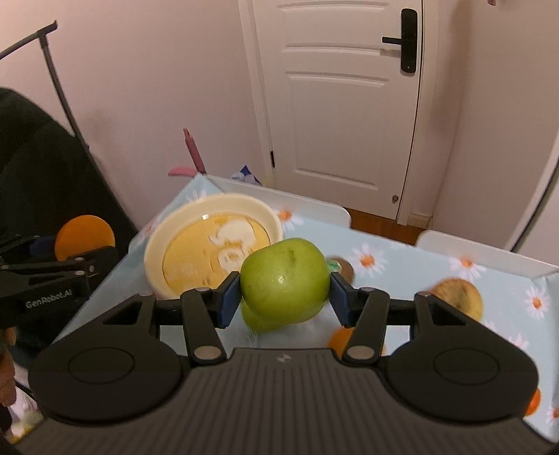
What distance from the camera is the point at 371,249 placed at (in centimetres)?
34.2

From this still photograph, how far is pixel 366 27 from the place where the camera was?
0.81 meters

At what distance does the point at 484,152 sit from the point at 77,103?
111.6 centimetres

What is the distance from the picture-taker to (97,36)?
1.551 feet

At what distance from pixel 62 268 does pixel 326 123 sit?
4.055 feet

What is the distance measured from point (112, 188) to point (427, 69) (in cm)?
123.4

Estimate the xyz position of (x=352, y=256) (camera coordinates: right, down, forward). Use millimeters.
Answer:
(94, 56, 339)

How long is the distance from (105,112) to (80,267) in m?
0.70

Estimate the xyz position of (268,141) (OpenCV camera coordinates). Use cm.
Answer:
(-8.1, -41.2, 144.1)

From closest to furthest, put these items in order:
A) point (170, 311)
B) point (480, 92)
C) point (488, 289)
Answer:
point (170, 311), point (488, 289), point (480, 92)

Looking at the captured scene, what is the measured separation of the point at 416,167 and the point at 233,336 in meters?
1.16

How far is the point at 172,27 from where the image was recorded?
0.70 meters

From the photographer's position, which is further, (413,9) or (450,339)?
(413,9)

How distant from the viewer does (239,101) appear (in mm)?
1187

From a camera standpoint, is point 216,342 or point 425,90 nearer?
point 216,342

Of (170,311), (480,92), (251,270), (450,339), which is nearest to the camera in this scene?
(450,339)

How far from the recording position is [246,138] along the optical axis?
133.4 centimetres

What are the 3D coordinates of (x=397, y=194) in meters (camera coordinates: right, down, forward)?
(0.602, -0.106, 1.275)

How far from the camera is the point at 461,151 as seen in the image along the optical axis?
783mm

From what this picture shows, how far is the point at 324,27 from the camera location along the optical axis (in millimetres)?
888

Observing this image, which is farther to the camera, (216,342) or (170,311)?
(170,311)

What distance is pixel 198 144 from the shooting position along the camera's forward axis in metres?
1.03

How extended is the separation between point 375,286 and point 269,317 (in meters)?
0.22
